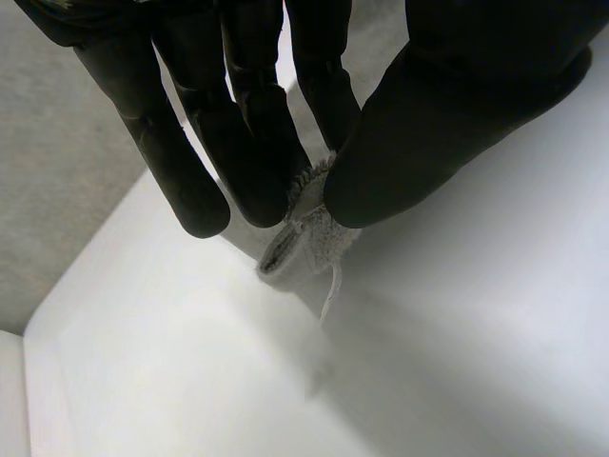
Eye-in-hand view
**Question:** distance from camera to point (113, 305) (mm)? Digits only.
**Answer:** 464

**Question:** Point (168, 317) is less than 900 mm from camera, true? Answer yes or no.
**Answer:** yes

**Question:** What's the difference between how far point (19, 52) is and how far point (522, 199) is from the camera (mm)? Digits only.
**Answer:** 314

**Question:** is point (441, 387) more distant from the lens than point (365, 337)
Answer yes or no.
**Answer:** no

